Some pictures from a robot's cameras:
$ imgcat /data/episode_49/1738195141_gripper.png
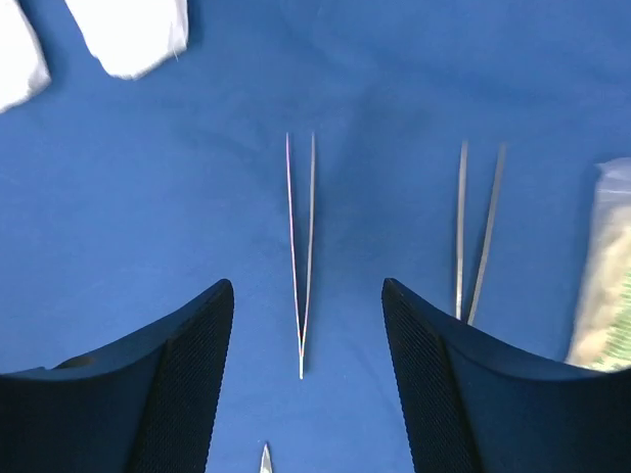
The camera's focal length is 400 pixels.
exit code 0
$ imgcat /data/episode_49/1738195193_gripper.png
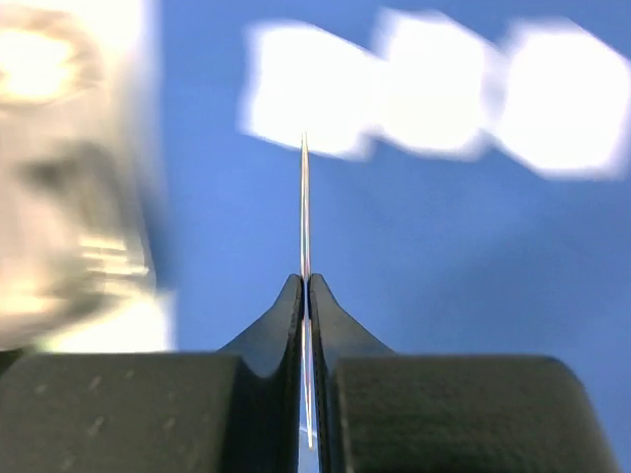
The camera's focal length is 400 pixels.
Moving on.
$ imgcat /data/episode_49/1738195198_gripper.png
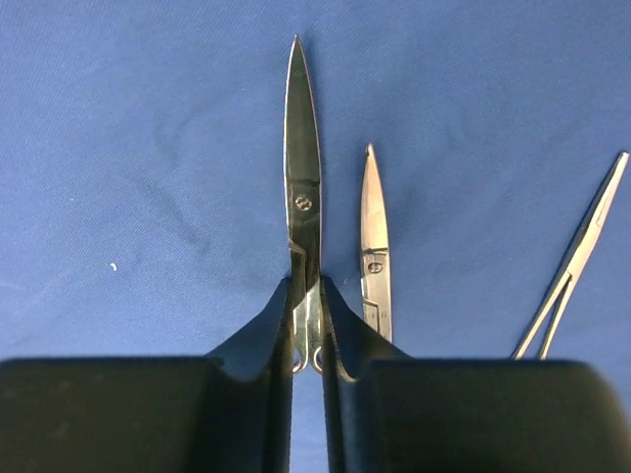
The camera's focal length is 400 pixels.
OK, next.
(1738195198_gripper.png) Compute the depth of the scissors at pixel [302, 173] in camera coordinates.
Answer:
About 0.115 meters.
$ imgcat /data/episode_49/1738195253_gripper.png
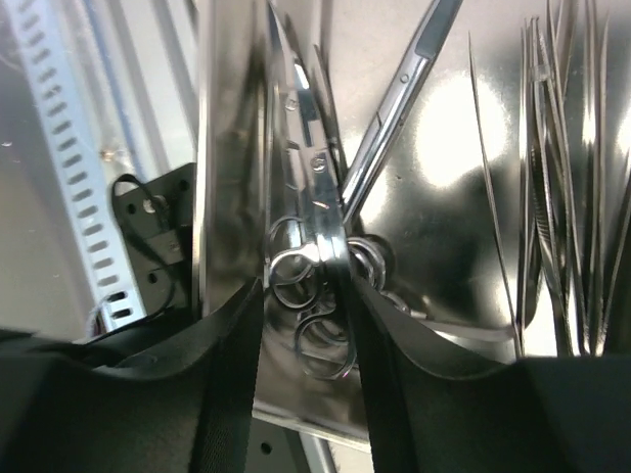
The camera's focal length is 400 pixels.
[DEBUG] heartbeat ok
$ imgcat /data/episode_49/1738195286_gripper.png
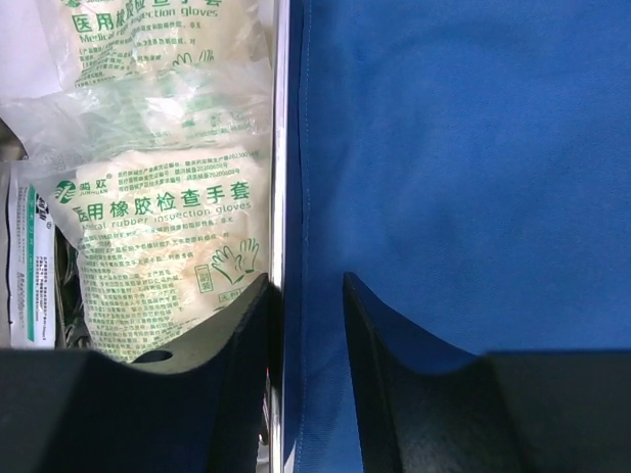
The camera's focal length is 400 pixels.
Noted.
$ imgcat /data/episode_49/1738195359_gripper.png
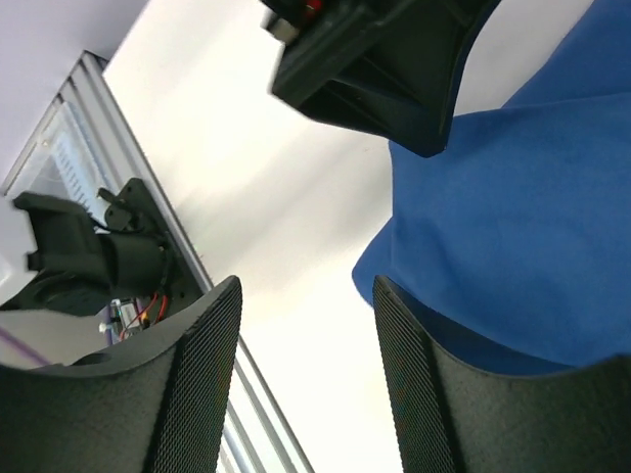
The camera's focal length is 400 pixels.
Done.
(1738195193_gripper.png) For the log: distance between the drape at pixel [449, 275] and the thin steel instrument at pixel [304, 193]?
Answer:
About 0.112 meters.
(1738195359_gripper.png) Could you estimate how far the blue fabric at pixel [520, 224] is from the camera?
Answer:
About 0.186 meters.
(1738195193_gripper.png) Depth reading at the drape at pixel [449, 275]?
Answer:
About 0.256 meters.
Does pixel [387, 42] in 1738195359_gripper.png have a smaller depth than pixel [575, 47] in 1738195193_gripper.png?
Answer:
Yes.
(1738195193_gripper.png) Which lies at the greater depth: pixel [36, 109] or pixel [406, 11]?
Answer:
Pixel [36, 109].
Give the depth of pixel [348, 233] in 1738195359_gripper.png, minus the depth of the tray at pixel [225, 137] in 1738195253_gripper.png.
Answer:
0.144 meters.
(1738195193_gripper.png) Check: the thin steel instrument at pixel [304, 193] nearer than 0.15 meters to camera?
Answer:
No.
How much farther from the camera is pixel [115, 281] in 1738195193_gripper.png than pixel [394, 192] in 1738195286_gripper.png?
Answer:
0.167 meters.
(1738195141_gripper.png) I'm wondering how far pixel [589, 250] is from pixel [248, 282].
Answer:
About 0.166 meters.
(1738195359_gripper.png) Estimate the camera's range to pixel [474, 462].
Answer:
About 0.067 meters.
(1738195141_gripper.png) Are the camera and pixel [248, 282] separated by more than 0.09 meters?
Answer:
Yes.
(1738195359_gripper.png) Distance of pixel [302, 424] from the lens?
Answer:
About 0.319 meters.
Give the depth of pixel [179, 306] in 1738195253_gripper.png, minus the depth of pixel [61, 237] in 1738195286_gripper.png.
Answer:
0.031 meters.
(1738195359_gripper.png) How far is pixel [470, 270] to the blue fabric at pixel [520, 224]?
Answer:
About 0.031 meters.
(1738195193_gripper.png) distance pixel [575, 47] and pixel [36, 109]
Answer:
About 0.421 meters.
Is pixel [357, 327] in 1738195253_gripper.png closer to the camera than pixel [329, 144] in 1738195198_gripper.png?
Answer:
No.
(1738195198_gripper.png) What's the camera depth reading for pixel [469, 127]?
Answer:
About 0.109 meters.
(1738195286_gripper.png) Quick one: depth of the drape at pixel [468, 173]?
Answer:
About 0.146 meters.
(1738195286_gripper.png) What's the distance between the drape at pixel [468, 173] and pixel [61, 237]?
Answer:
About 0.169 meters.
